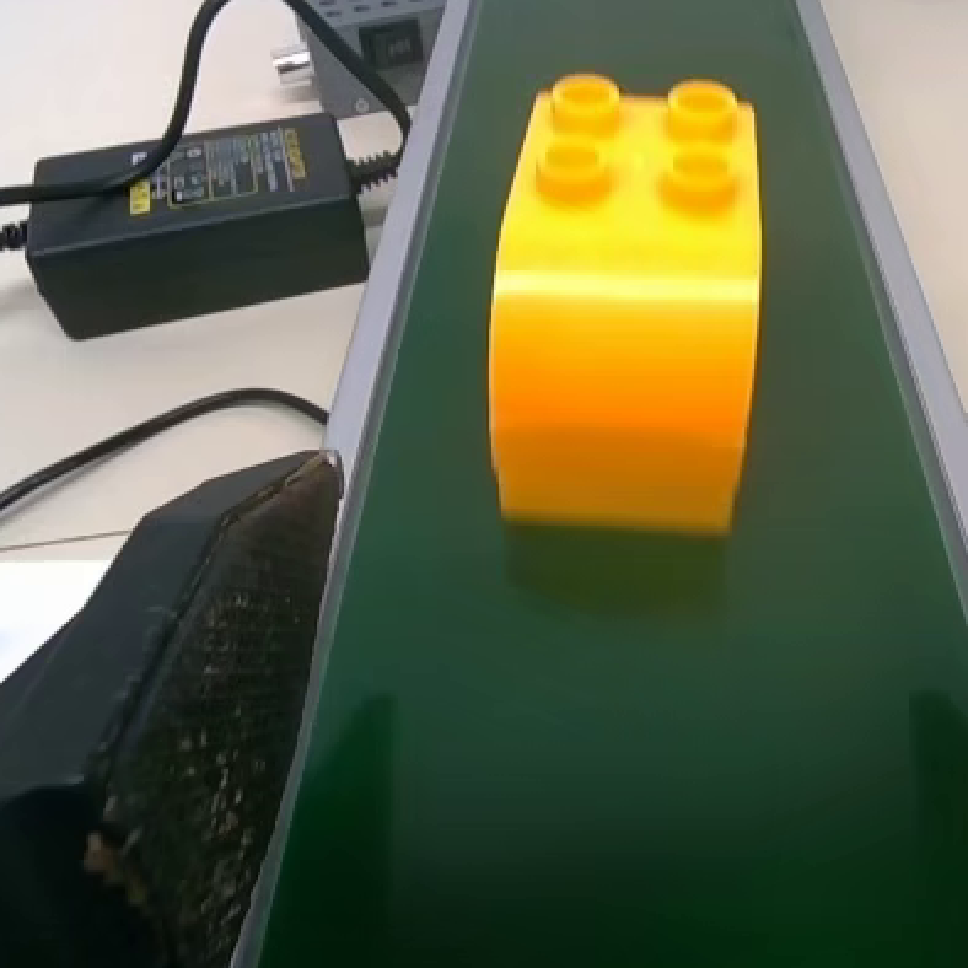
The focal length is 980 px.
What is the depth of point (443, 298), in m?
0.17
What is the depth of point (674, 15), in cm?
24.9
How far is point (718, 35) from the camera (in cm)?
24.1
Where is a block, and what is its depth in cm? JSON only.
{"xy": [625, 296], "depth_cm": 11.4}
